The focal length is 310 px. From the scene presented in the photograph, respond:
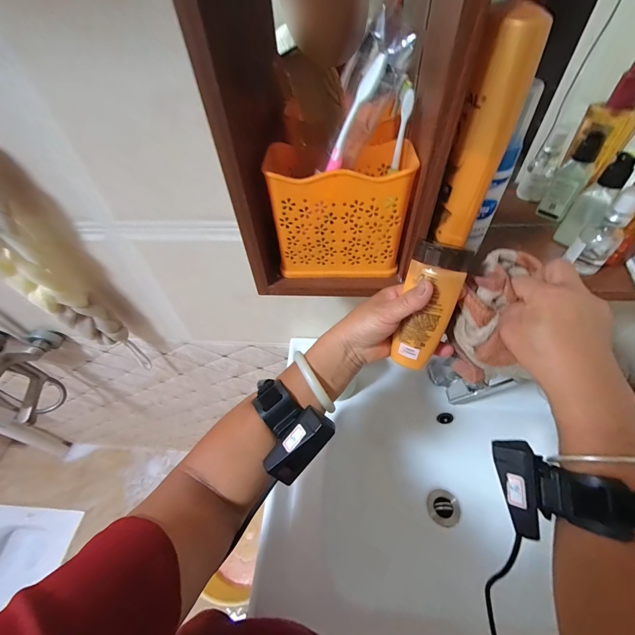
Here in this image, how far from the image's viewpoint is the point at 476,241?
34.3 centimetres

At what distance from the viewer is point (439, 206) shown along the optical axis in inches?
10.98

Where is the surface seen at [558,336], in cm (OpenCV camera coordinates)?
(18.8, 1.5, 23.8)

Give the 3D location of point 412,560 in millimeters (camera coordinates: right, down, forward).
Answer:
(181, 461, 583)

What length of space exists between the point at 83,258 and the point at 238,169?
0.446 meters

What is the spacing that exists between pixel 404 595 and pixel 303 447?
0.534m

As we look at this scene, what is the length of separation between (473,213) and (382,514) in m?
0.589

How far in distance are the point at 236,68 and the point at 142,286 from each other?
0.474 metres

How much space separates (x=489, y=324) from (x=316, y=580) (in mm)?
437

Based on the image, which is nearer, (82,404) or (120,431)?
(82,404)

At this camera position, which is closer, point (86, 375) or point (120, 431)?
point (86, 375)

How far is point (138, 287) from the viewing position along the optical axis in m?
0.593

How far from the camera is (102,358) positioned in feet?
2.699

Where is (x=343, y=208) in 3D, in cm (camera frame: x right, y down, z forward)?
(2.3, -10.0, 28.0)

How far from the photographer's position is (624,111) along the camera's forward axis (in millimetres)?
322

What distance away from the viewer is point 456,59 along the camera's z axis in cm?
19.1

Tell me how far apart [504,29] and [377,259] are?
18.7 cm

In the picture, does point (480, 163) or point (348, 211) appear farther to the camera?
point (348, 211)

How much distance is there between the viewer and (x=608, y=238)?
307 millimetres

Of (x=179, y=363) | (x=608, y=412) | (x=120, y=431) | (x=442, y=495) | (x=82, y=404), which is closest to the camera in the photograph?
(x=608, y=412)

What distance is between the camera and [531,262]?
12.15 inches

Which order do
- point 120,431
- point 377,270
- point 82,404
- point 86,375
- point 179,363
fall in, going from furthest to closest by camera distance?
point 120,431 → point 82,404 → point 86,375 → point 179,363 → point 377,270

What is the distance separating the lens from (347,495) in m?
0.610
